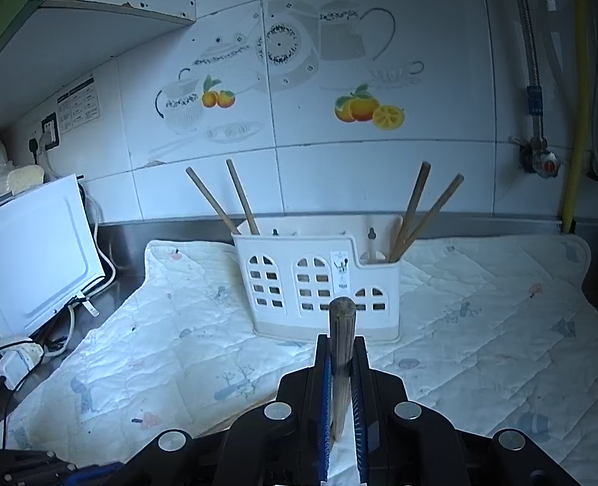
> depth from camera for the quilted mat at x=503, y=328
The quilted mat at x=503, y=328 appears at a camera distance of 36.7 centimeters.
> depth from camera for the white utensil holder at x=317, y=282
Judging by eye, the white utensil holder at x=317, y=282 is 37.8 centimeters from the camera.
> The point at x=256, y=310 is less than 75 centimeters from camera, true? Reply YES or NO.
YES.
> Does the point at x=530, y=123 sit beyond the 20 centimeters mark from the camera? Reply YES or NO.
YES.
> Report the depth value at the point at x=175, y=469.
From the lens, the point at x=175, y=469 is about 5.7 centimeters away.
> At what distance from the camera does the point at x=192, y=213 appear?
Measured from the camera, the point at x=192, y=213 is 62.3 centimeters away.
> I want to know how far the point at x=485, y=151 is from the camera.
In this image, the depth of the point at x=485, y=151 is roughly 41.8 centimeters.
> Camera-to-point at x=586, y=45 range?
The point at x=586, y=45 appears at a camera distance of 25.4 centimeters.
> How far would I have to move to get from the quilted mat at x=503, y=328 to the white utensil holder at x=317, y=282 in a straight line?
The actual distance between the quilted mat at x=503, y=328 and the white utensil holder at x=317, y=282 is close to 24.8 centimeters.
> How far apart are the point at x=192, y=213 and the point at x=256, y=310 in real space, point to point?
distance from the point at x=192, y=213 to the point at x=256, y=310 is roughly 28.2 centimeters
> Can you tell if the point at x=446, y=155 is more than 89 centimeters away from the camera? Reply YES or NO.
NO.
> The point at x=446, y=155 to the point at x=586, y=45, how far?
The direct distance between the point at x=446, y=155 and the point at x=586, y=45 works out to 26.9 centimeters.
